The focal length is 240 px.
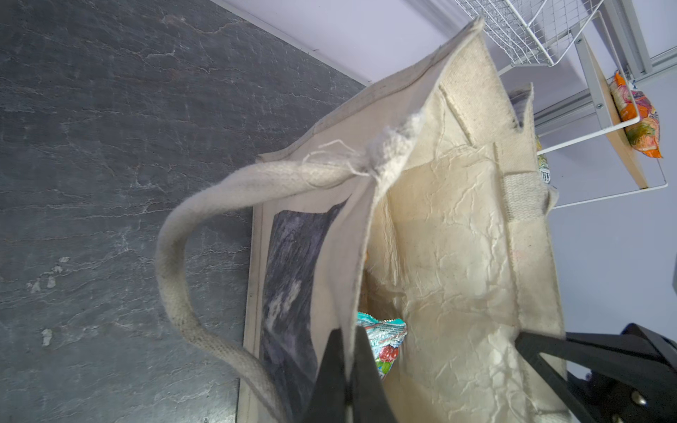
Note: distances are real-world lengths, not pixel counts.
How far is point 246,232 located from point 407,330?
252 millimetres

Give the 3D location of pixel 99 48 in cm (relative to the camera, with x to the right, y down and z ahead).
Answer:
(-30.8, -19.0, 30.0)

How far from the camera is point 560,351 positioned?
0.176m

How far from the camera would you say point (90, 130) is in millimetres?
277

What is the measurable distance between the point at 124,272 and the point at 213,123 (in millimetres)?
214

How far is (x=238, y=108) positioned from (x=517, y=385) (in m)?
0.471

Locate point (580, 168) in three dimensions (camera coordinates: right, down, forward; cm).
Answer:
(67.0, -10.6, 66.9)

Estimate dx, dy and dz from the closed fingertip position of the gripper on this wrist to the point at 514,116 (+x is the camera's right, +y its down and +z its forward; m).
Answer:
(0.119, -0.111, 0.069)

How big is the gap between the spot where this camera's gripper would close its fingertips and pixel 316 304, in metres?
0.018

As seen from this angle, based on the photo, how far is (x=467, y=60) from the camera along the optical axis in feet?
0.415

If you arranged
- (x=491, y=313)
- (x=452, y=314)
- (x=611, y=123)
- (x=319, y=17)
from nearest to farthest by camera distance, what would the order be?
1. (x=491, y=313)
2. (x=452, y=314)
3. (x=611, y=123)
4. (x=319, y=17)

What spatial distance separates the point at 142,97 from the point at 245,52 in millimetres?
180

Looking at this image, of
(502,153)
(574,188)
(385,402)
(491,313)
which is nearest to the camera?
(385,402)

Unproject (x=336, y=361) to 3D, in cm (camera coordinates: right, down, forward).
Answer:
(-0.2, 4.5, 7.5)

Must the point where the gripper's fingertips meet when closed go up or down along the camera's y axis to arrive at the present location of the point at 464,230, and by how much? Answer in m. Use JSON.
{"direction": "up", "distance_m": 0.030}

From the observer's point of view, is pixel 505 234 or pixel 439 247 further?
pixel 439 247

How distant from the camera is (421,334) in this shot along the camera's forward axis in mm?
276

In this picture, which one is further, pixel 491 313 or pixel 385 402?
pixel 491 313

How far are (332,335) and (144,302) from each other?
0.293 m

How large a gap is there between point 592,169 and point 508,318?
71.5 centimetres

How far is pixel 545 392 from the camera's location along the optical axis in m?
0.190

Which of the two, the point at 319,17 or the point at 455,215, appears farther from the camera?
the point at 319,17

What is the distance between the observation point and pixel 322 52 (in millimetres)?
523

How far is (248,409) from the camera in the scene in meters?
0.295

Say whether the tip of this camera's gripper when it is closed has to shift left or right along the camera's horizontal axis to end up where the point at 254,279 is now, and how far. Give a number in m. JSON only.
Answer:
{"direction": "left", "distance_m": 0.123}

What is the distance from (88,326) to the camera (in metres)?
0.243

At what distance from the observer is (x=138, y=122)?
30.5 cm
